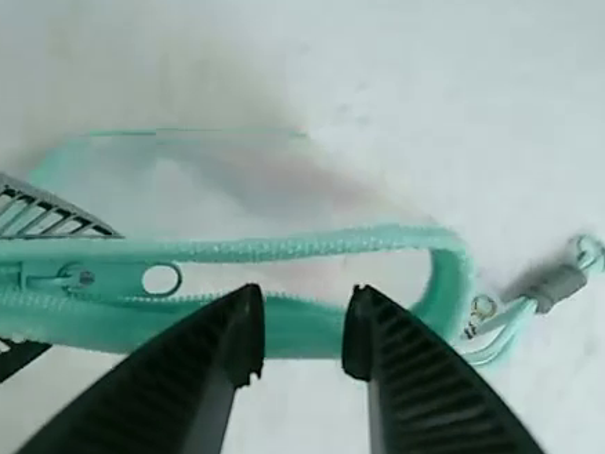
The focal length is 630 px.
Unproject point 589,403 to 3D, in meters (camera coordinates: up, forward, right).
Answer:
(-0.093, 0.343, 0.151)

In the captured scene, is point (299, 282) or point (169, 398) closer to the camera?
point (169, 398)

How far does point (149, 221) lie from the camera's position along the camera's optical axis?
30.8cm

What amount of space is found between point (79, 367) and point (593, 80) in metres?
0.32

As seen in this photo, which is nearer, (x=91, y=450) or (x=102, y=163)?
(x=91, y=450)

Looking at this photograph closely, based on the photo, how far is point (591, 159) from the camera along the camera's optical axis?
0.36 metres

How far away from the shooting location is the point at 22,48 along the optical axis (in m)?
0.31

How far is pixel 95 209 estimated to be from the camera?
0.997ft

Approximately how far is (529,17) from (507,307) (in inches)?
6.59

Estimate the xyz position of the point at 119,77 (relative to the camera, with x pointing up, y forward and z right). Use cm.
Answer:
(7.6, 31.6, -9.4)

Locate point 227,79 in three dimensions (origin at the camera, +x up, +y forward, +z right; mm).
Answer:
(78, 326, -40)

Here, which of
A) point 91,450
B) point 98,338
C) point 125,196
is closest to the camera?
point 91,450

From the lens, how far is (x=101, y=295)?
150 mm

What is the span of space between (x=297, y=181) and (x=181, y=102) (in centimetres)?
7.2

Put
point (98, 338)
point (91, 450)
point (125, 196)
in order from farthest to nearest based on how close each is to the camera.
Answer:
point (125, 196) > point (98, 338) > point (91, 450)

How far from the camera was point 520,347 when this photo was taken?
1.111 ft

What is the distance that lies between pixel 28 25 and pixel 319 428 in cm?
25.0

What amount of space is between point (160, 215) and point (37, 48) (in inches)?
4.16

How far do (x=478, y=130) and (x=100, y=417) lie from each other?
299mm

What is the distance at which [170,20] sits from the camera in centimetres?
32.5

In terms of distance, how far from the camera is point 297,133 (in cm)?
32.9

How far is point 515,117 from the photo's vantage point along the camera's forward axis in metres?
0.35
